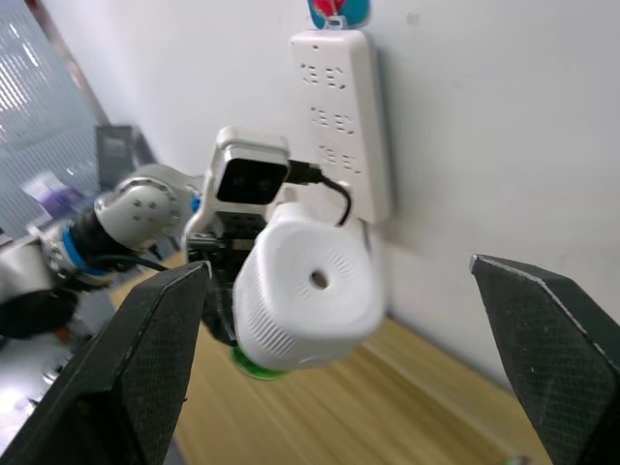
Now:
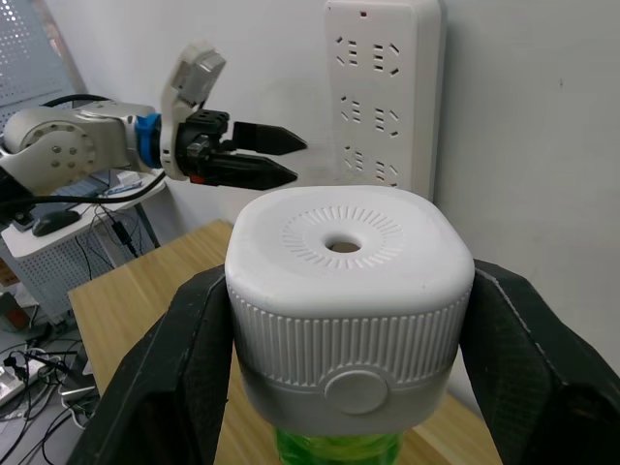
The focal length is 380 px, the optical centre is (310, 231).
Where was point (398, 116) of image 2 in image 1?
[351, 119]
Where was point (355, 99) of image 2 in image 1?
[320, 109]
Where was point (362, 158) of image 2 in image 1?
[333, 153]
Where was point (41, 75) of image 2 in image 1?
[65, 108]
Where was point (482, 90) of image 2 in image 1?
[409, 94]
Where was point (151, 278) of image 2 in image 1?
hidden
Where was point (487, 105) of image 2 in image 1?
[414, 104]
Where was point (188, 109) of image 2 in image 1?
moved
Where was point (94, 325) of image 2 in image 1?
hidden
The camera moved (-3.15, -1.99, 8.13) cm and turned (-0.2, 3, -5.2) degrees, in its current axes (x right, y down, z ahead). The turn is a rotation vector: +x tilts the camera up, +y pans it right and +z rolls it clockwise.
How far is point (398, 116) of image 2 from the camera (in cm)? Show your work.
In image 1: (351, 119)
Lens distortion: small
Corrected for the turn = (351, 119) rotated by (0.2, -3, 5.2) degrees = (341, 121)
Shift in x = 341 - 398 = -57 px
Pixels from centre = 341 - 310 = 31 px
Depth = (focal length * move right - pixels from centre * move ahead) / shift = (380 * (-3.15) - 31 * 8.13) / (-57) = (-1197 - 252.03) / (-57) = -1449.03 / (-57) = 25.4 cm
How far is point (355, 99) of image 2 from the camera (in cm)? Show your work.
In image 1: (320, 109)
Lens distortion: small
Corrected for the turn = (320, 109) rotated by (0.2, -3, 5.2) degrees = (311, 108)
Shift in x = 311 - 355 = -44 px
Pixels from centre = 311 - 310 = 1 px
Depth = (focal length * move right - pixels from centre * move ahead) / shift = (380 * (-3.15) - 1 * 8.13) / (-44) = (-1197 - 8.13) / (-44) = -1205.13 / (-44) = 27.4 cm
